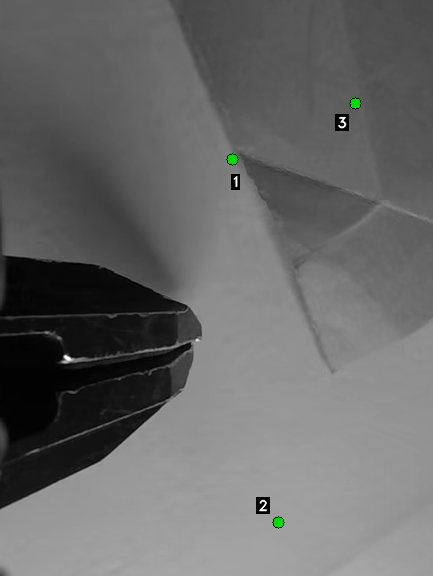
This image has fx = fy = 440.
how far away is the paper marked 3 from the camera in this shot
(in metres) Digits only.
0.102
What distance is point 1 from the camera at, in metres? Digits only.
0.100
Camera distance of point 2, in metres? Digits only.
0.134
